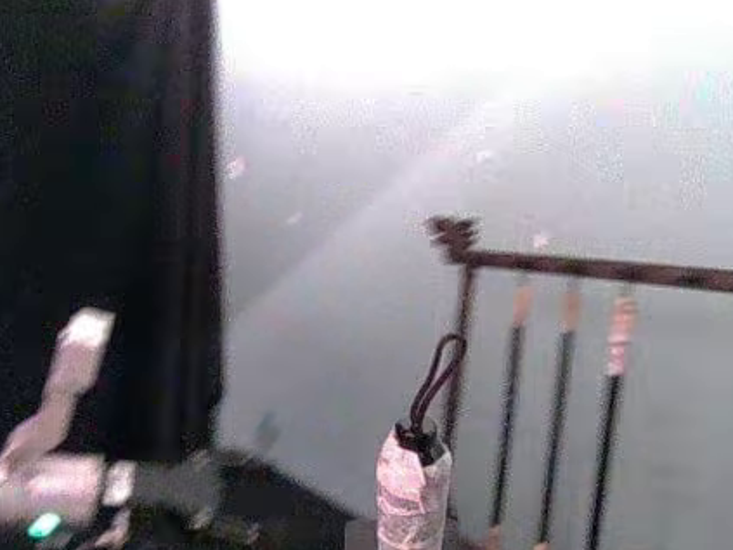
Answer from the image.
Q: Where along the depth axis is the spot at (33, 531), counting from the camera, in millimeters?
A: 510 millimeters.
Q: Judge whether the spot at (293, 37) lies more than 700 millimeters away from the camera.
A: Yes.
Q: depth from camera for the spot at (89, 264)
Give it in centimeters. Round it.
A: 107 centimeters.
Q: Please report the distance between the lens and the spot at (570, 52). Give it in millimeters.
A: 632 millimeters.
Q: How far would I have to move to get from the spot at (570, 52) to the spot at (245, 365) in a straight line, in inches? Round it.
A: 28 inches.
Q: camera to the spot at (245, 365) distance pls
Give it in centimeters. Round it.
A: 110 centimeters.
